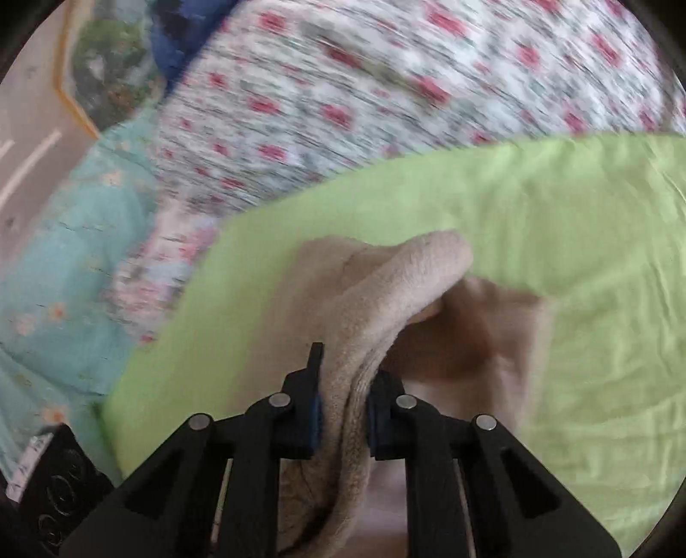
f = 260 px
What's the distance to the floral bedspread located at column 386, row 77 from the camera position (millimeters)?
Around 265 millimeters.

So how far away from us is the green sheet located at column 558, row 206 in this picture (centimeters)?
Around 18.8 centimeters.

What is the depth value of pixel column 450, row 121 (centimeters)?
I'd say 29.3 centimeters.

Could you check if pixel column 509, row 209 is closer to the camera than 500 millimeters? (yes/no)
yes

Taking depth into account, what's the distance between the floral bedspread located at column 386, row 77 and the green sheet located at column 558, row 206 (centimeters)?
About 26.0 centimeters, straight-line.

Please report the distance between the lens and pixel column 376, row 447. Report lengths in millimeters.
65 millimeters.

